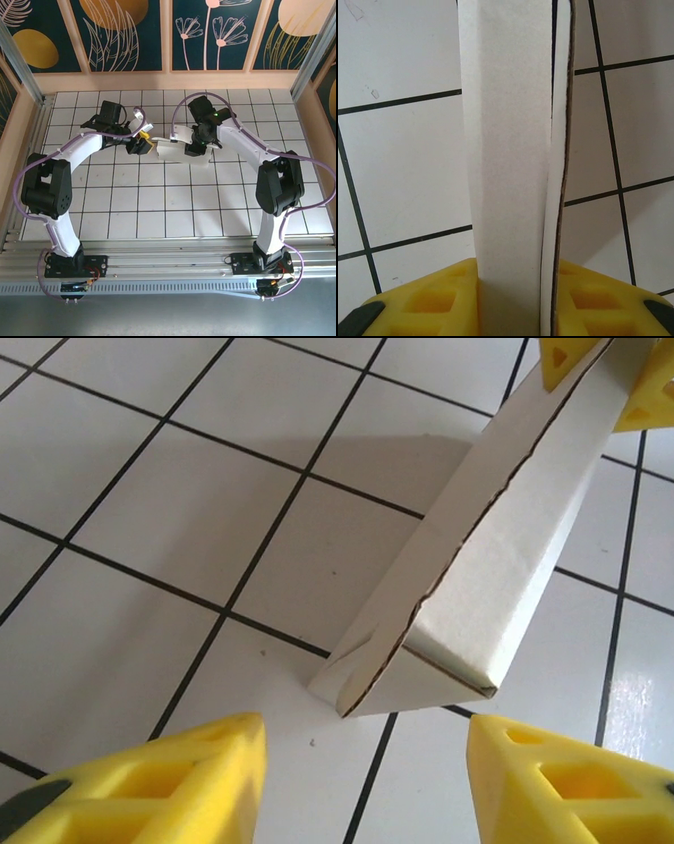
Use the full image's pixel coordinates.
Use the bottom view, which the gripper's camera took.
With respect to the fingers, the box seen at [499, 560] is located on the right.
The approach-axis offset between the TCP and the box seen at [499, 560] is 3.2 cm.
